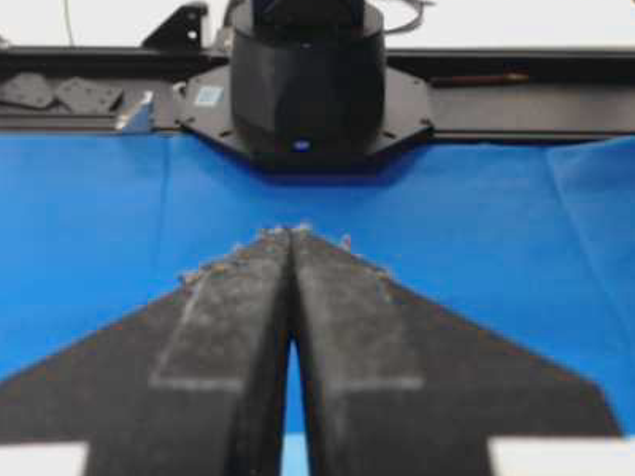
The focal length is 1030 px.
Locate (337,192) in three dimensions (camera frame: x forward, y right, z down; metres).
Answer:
(0.766, 0.015, -0.034)

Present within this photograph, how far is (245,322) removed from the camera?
0.11 meters

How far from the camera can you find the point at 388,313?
0.11 metres

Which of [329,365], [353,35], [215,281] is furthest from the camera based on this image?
[353,35]

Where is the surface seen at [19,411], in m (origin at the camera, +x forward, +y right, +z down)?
(0.082, -0.024, 0.014)

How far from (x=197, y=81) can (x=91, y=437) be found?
81.8cm

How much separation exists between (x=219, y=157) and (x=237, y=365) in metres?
0.72

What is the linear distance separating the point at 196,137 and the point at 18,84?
196 millimetres

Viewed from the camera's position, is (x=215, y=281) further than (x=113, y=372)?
Yes

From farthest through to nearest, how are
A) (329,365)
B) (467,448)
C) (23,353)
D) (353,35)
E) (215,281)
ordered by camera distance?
1. (353,35)
2. (23,353)
3. (215,281)
4. (329,365)
5. (467,448)

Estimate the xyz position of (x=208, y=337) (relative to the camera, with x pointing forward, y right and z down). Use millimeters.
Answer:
(104, -11, 10)

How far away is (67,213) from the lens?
73.0 centimetres

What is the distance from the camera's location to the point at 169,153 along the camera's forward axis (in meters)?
0.81

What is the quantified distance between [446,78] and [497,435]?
890 mm

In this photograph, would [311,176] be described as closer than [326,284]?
No

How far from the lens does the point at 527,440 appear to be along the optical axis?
0.258ft

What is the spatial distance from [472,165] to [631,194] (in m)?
0.12

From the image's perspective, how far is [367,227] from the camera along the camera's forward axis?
0.73 metres

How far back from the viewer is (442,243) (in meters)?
0.71

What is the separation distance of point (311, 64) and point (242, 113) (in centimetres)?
8.7

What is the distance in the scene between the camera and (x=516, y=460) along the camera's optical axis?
3.06 inches

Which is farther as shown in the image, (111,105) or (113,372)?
(111,105)

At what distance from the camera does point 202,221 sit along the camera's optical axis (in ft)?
2.38
